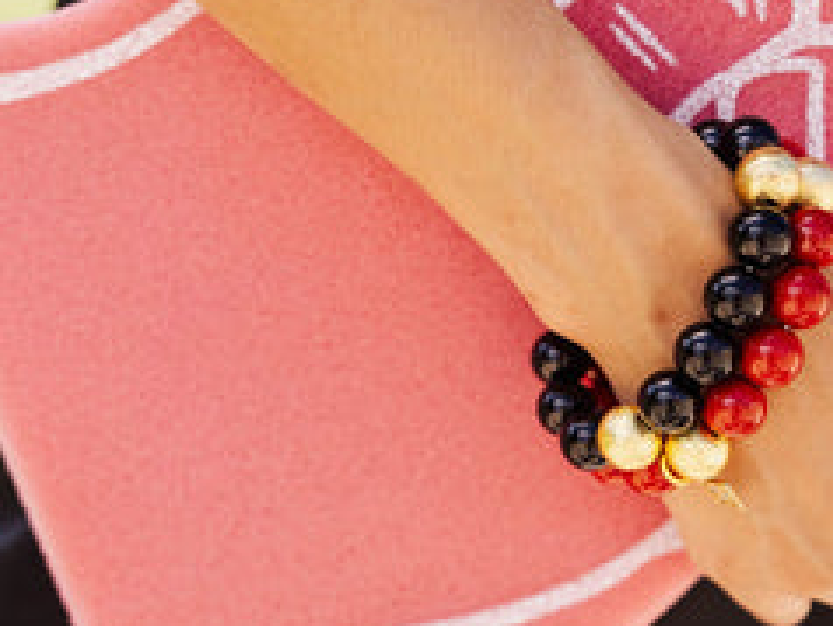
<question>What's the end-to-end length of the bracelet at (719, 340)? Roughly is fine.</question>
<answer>About 8 centimeters</answer>
